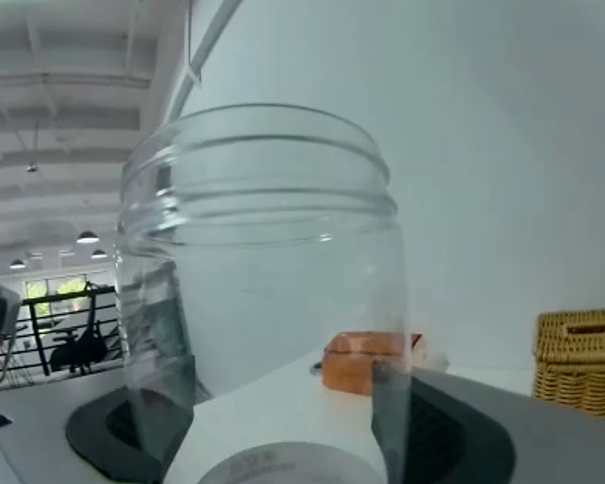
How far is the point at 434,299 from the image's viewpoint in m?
0.371

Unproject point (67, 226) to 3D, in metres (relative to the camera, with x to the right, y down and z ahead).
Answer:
(-5.397, -0.344, 3.894)

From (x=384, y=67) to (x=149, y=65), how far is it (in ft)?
9.562

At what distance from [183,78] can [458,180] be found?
1.502m

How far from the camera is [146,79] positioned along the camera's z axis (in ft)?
6.748

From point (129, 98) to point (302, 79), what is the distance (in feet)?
11.472

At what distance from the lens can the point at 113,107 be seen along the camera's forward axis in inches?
100.51

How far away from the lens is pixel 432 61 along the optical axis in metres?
0.315

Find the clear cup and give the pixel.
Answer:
[260,308]

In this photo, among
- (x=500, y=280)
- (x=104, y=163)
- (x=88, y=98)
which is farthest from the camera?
(x=104, y=163)

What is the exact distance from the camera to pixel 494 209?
0.950 ft

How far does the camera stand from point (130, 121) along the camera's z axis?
287.0 centimetres

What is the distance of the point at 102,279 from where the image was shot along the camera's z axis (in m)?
4.320

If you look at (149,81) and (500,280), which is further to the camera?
(149,81)

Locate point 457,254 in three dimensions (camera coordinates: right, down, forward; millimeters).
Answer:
(246, 20, 338)

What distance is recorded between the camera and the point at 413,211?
38.7 centimetres

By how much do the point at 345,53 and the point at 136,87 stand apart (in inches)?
121.92

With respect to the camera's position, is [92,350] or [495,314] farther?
[92,350]
